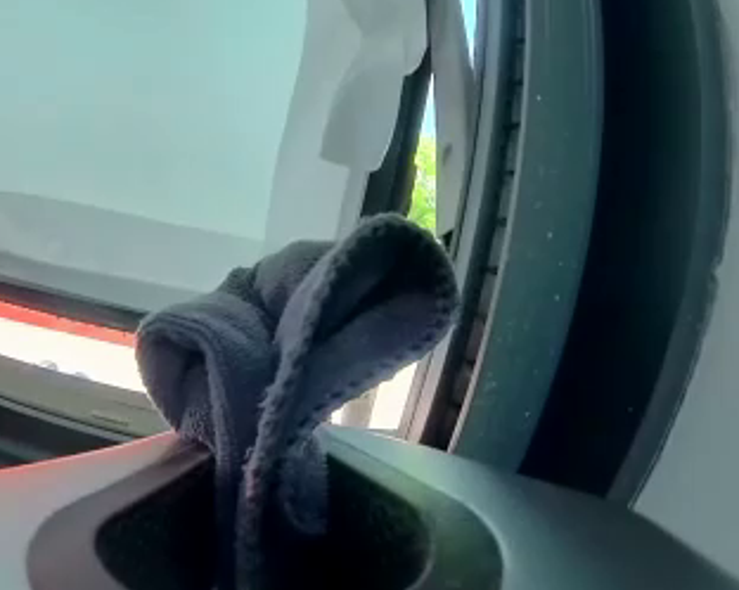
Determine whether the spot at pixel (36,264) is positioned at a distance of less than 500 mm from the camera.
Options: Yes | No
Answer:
Yes
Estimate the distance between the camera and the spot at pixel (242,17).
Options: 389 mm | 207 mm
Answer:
207 mm
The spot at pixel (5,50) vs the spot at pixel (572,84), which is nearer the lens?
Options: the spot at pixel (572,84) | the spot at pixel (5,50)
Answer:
the spot at pixel (572,84)
